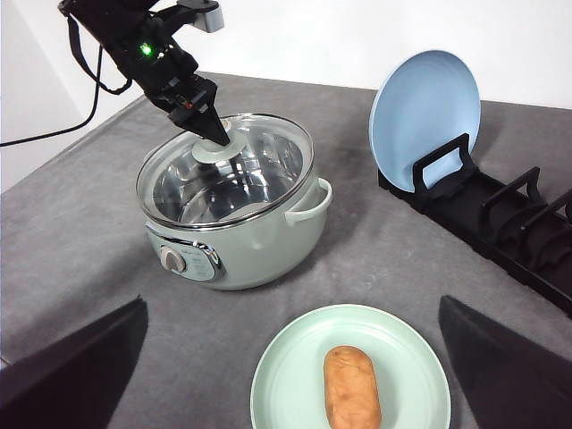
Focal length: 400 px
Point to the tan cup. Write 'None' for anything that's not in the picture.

None

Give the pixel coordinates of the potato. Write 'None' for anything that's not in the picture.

x=353, y=399

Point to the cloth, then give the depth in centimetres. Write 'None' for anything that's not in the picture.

None

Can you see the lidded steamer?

yes

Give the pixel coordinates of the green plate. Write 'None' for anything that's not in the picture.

x=286, y=376

